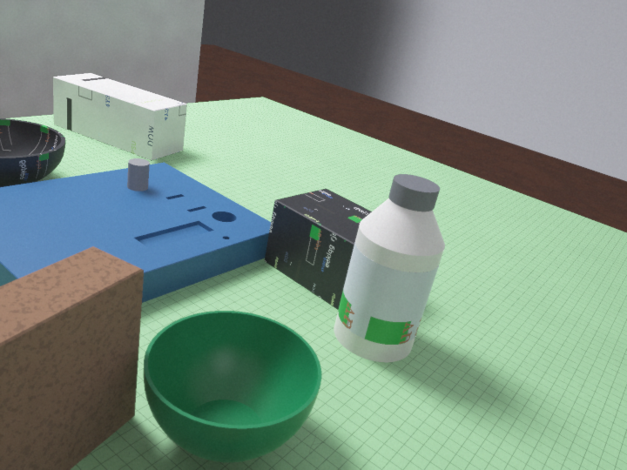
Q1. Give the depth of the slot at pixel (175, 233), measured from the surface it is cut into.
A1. Approx. 0.4 centimetres.

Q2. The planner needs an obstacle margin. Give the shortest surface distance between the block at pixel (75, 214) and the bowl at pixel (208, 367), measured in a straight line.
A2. Approx. 8.1 centimetres.

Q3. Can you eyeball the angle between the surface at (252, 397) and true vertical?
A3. Approx. 49°.

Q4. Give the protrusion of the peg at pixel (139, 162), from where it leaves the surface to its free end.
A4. Approx. 2.4 centimetres.

